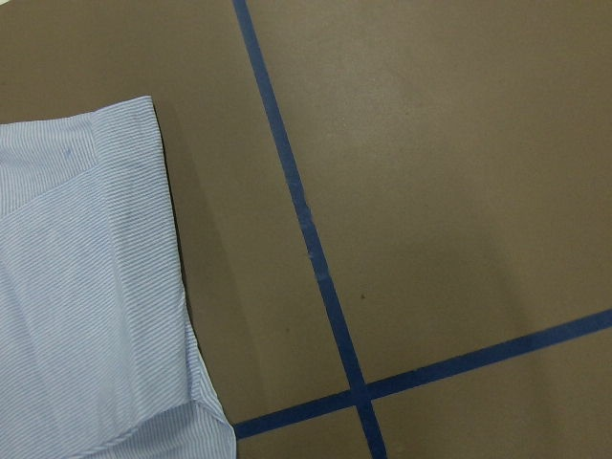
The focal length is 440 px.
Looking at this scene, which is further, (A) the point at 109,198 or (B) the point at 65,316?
(B) the point at 65,316

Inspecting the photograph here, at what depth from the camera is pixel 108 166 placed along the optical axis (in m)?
0.299

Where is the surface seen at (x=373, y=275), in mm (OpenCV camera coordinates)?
(44, 32, 291)

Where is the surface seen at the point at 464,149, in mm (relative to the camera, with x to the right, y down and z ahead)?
(106, -53, 298)

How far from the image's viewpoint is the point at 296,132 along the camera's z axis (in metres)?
0.321

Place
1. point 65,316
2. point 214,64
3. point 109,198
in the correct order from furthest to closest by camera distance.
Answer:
point 214,64 → point 65,316 → point 109,198

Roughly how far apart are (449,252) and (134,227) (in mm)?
207

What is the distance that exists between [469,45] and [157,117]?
237mm

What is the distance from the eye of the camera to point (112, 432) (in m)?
0.276

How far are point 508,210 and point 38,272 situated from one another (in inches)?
13.13

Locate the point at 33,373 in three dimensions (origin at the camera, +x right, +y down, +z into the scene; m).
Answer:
(-0.191, 0.101, 0.307)

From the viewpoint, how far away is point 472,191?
0.291 m

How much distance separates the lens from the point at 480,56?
0.309m

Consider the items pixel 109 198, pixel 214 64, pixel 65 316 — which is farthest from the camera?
pixel 214 64

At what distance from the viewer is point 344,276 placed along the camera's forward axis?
0.294 m

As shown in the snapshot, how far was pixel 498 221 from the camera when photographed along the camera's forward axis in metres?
0.285

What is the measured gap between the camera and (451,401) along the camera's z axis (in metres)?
0.268

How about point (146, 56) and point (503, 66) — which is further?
point (146, 56)

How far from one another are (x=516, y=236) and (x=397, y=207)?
77mm

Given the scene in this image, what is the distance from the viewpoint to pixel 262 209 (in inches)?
12.33

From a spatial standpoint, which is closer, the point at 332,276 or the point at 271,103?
the point at 332,276

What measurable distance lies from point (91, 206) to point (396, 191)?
0.224 metres

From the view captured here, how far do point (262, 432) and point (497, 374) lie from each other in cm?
15.1
